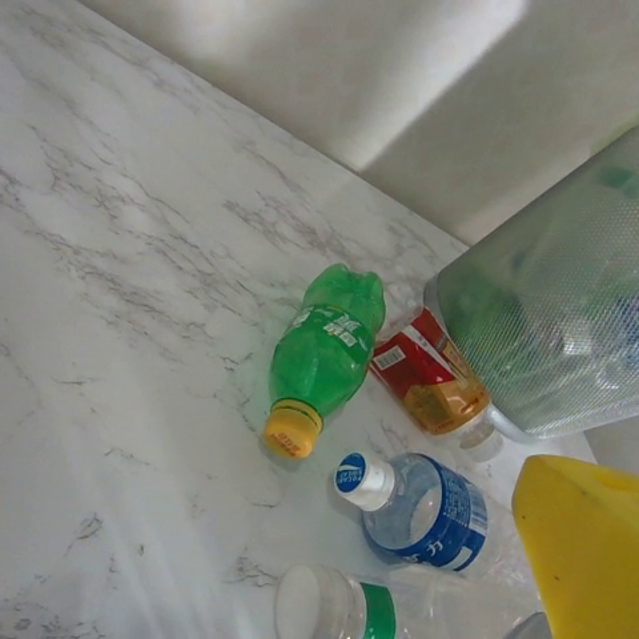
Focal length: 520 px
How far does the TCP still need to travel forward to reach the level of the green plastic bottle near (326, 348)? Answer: The green plastic bottle near (326, 348): 20.2 cm.
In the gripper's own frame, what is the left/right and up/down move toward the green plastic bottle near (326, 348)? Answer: You'd move 4.4 cm to the right and 10.1 cm down.
